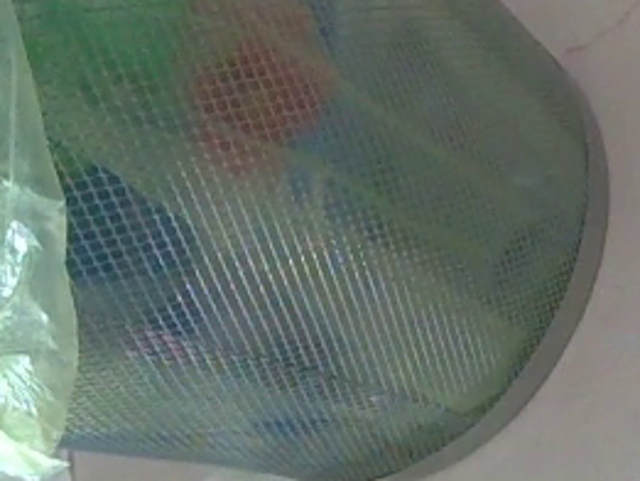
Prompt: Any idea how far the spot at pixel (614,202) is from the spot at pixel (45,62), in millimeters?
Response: I'd say 229 millimeters.

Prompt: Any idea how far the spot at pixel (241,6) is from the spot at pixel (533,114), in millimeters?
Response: I'd say 136 millimeters.

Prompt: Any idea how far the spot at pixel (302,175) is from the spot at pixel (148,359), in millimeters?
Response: I'd say 61 millimeters.

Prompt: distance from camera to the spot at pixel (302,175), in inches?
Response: About 9.9 inches from the camera.

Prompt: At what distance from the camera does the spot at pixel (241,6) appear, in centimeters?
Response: Looks like 23.3 centimeters.

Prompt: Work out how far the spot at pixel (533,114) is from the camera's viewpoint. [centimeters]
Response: Depth: 33.2 centimeters.

